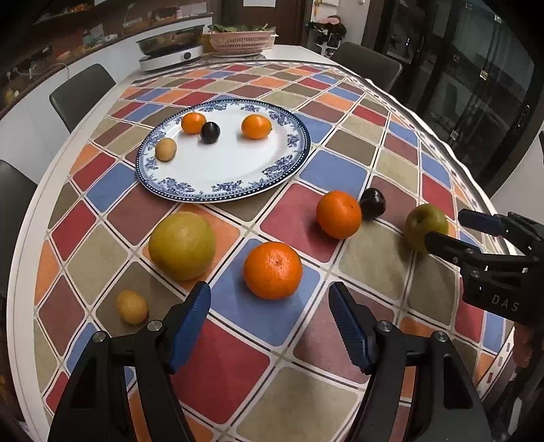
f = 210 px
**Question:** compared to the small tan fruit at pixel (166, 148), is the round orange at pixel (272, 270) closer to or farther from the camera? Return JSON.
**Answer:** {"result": "closer"}

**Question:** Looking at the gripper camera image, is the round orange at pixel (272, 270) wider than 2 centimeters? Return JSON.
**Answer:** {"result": true}

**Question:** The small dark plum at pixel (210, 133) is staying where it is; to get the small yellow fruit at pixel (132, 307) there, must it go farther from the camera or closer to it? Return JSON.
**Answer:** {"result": "farther"}

